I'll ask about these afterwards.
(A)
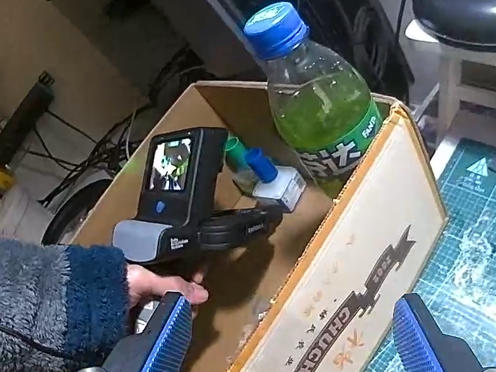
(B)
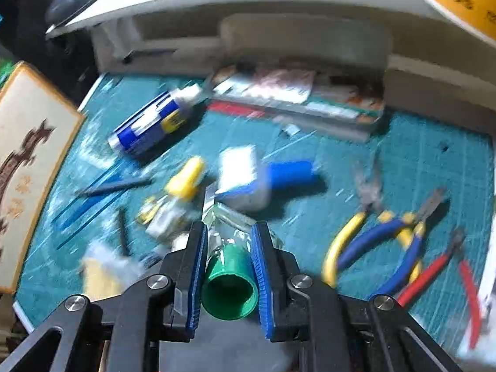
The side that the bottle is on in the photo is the left.
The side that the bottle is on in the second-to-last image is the right.
